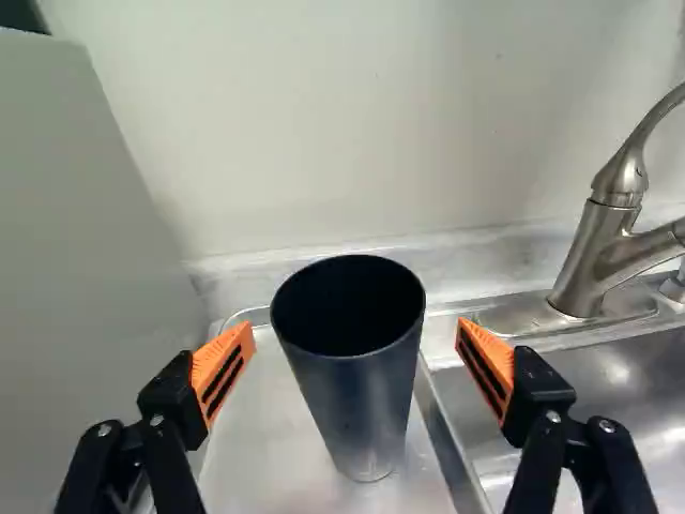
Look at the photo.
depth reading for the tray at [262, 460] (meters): 0.23
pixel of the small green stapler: Small green stapler not visible
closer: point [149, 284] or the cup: cup
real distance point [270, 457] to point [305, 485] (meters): 0.04
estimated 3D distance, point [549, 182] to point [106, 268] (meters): 0.52
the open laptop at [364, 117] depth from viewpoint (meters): Not found
